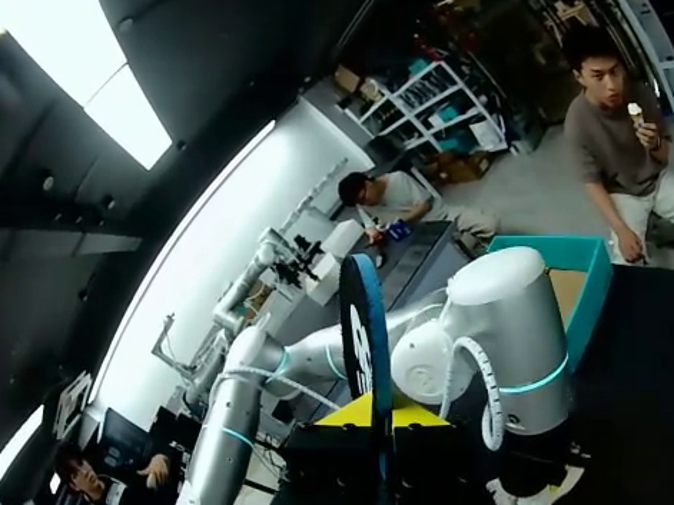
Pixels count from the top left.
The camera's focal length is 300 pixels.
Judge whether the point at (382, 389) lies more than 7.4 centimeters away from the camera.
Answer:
Yes.
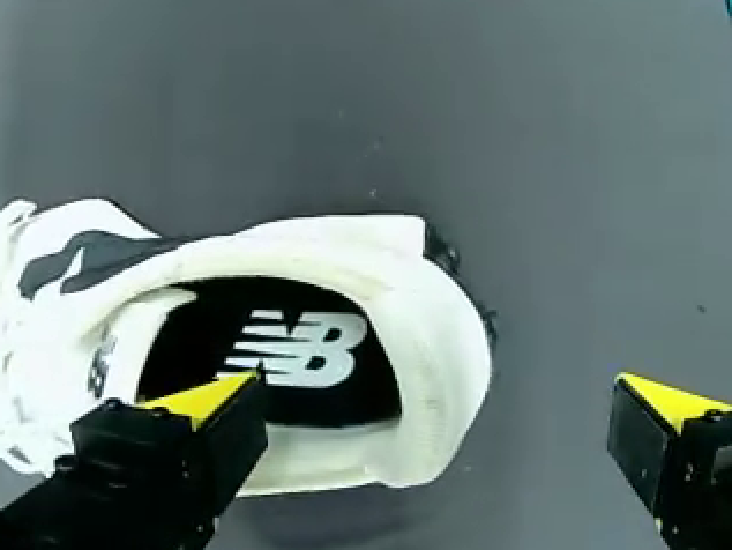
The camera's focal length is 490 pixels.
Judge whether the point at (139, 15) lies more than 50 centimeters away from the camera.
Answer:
No.
